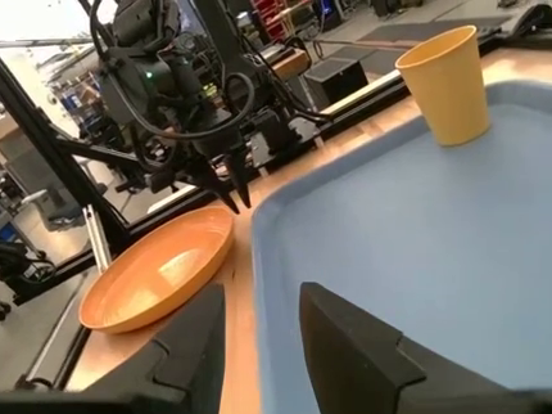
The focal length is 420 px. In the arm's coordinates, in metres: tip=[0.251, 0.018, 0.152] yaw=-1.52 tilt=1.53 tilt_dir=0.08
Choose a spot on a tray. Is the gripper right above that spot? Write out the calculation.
Tray: at (475, 238)
Going straight down, the gripper lands: below the image
Offset right in the image ≈ 0.124 m
Offset up in the image ≈ 0.214 m
Image right, in the arm's axes = (cos(yaw), sin(yaw)) = (cos(-1.52), sin(-1.52)) = (0.051, -0.999)
Image up, in the arm's axes = (-sin(yaw), cos(yaw)) = (0.999, 0.051)
Move = offset right · image right + offset up · image up = 0.124 · (0.051, -0.999) + 0.214 · (0.999, 0.051) = (0.220, -0.113) m
Target = tip + move = (0.251, 0.018) + (0.220, -0.113) = (0.471, -0.095) m
Length of the move = √(0.220² + (-0.113)²) = 0.247 m
Lined up (within 0.02 m)? 0.247 ≥ 0.02, so no
